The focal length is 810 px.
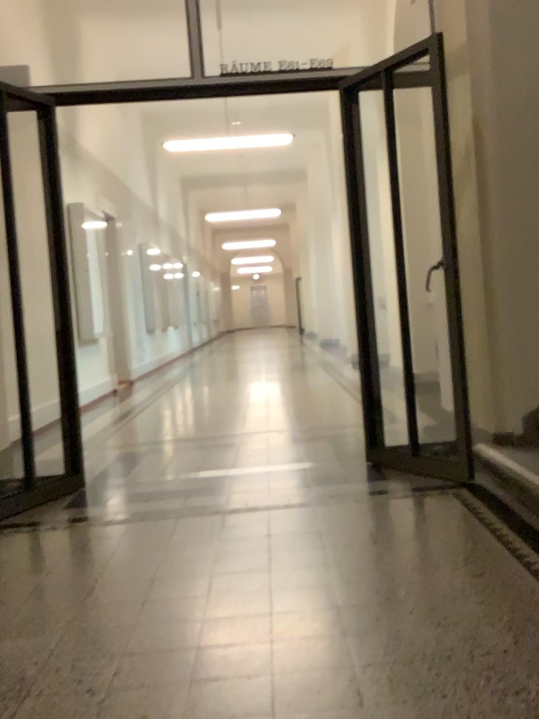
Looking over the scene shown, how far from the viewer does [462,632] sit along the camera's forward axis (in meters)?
2.18

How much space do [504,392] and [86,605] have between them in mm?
2322

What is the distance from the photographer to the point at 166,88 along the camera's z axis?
452 centimetres

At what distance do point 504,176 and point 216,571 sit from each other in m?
2.36

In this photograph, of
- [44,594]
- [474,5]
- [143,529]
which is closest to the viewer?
[44,594]

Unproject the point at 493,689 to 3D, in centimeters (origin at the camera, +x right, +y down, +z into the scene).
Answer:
(51, 74, 186)

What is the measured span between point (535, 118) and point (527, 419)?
1.48 meters

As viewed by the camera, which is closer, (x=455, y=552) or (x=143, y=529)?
(x=455, y=552)

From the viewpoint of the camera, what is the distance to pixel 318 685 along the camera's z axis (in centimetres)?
196

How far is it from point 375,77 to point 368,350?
1481mm

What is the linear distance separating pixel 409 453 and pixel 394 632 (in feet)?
6.84

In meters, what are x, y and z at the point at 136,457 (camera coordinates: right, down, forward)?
(-0.79, 0.58, 4.92)

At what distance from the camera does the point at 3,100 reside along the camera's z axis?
400cm

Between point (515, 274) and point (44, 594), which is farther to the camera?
point (515, 274)

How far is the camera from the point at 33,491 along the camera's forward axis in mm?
4128

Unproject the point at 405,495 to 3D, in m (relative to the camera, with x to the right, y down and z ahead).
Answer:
(0.61, 0.61, 3.67)

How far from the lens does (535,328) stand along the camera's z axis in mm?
3960

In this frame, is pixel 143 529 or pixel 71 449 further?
pixel 71 449

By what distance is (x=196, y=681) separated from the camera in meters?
2.04

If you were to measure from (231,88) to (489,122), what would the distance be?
147cm

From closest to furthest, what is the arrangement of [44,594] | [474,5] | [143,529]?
[44,594] → [143,529] → [474,5]

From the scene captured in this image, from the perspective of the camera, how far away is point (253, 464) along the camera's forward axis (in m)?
4.49

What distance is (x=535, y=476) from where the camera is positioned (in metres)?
3.15
